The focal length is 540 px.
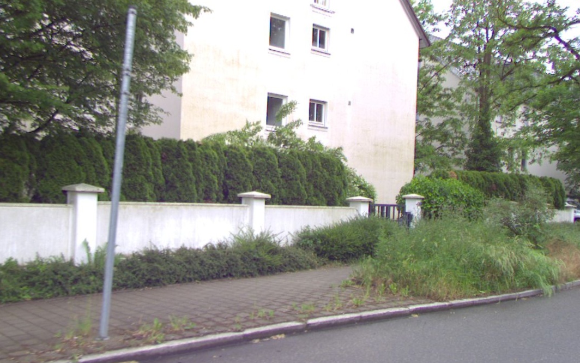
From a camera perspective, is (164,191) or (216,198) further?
(216,198)

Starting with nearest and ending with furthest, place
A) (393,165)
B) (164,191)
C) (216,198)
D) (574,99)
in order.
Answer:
(164,191) → (216,198) → (574,99) → (393,165)

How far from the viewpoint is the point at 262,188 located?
1187 centimetres

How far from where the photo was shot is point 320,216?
509 inches

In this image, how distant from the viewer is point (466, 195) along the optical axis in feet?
56.8

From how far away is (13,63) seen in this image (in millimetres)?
8885

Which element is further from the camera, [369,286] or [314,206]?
[314,206]

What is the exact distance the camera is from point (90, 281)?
750cm

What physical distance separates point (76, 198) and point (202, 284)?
236 cm

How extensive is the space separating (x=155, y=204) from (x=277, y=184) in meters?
3.53

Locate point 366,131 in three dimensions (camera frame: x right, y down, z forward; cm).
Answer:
(294, -187, 2193)

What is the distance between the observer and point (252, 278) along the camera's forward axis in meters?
9.28

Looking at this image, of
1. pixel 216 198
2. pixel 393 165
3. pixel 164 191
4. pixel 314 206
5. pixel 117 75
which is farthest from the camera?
pixel 393 165

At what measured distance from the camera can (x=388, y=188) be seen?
74.9 ft

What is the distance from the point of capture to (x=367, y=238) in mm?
12544

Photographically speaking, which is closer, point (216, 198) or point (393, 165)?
point (216, 198)

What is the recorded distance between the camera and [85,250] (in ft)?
26.6

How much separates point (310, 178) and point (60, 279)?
23.5 ft

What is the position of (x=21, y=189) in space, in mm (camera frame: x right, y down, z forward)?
(-4005, 104, 7681)

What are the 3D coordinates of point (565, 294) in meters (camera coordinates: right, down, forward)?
(4.49, 1.80, 9.49)

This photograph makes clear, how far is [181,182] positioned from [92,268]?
2.81 metres

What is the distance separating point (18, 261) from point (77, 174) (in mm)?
1610

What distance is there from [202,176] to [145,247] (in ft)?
6.63
